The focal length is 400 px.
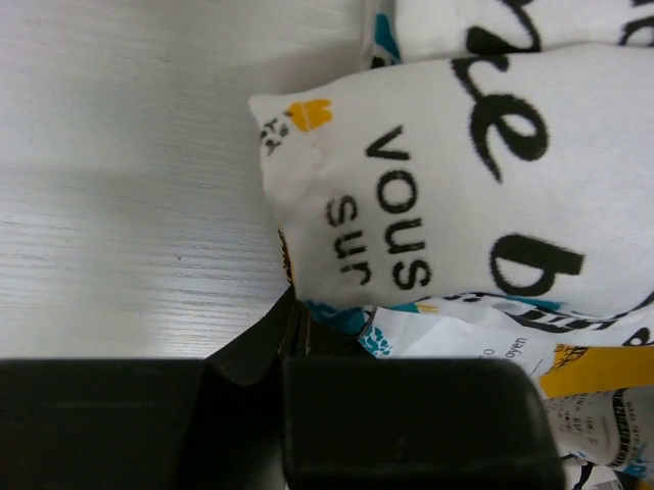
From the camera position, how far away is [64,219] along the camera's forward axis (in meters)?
0.113

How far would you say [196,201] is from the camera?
0.114m

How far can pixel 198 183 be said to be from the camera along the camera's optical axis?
0.109 meters

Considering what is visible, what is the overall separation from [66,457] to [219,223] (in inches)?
3.77

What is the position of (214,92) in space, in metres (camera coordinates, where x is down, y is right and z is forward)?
(-0.035, -0.024, 0.090)

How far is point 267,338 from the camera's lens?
92 mm

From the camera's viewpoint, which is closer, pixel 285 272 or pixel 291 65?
pixel 291 65

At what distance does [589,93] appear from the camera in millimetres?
84

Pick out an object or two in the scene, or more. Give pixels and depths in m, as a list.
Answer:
- fabric (461,175): 0.085 m

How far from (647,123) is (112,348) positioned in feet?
0.633

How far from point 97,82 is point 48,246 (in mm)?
60

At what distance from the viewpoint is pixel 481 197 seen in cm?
8.5

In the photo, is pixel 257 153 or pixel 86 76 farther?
pixel 257 153

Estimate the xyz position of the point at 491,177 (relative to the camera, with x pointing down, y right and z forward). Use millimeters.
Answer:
(-15, 36, 85)

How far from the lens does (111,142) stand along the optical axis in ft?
0.315

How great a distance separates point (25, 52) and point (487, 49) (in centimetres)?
9.6

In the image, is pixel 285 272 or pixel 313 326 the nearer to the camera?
pixel 313 326

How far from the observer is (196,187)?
110mm
